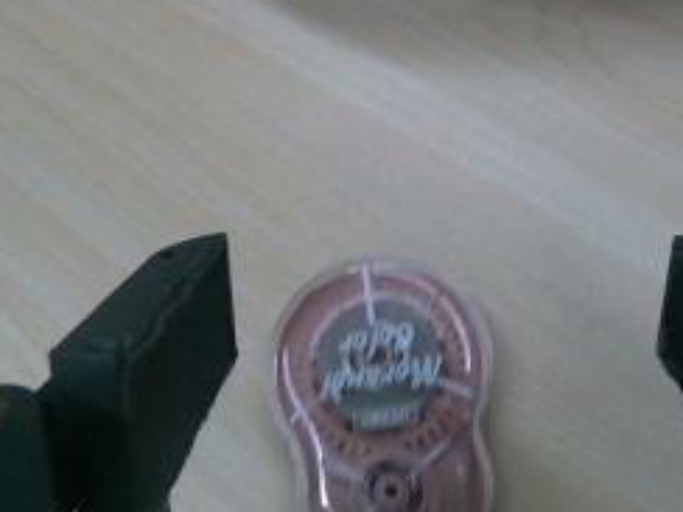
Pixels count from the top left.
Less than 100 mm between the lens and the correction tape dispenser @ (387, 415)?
no
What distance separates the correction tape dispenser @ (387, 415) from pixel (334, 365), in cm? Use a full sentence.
A string stretched from the correction tape dispenser @ (387, 415) to pixel (334, 365) would measure 1.7 cm.
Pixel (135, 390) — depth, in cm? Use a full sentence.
Pixel (135, 390) appears at a camera distance of 7.0 cm.
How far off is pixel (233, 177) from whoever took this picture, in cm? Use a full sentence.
Along the camera's viewing axis, pixel (233, 177) is 18.3 cm out.
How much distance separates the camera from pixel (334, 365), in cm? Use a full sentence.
The camera sees pixel (334, 365) at a depth of 14.3 cm.
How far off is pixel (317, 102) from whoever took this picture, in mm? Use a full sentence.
Pixel (317, 102) lies at roughly 190 mm from the camera.
